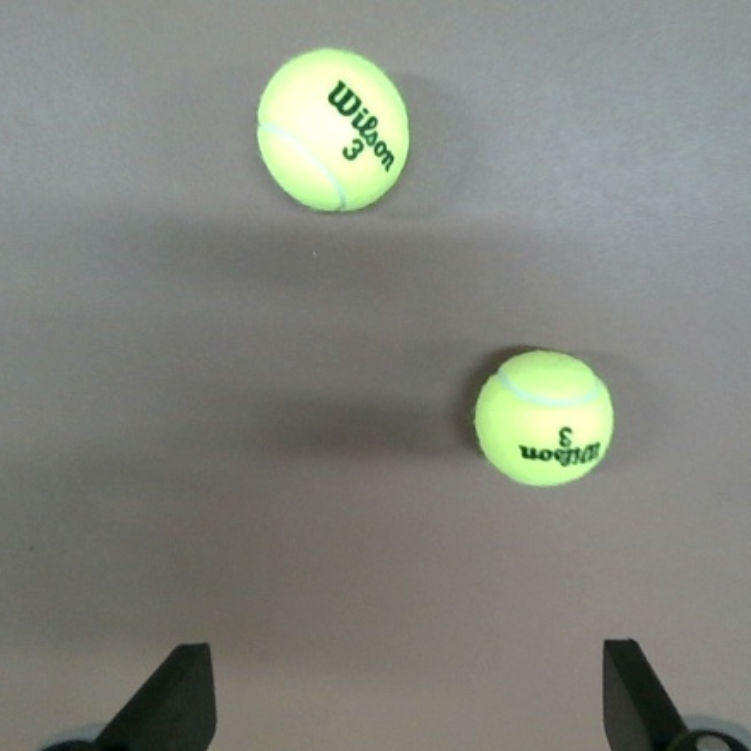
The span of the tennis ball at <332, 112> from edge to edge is 6.4 centimetres.
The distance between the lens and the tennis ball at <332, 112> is 27.1 centimetres.
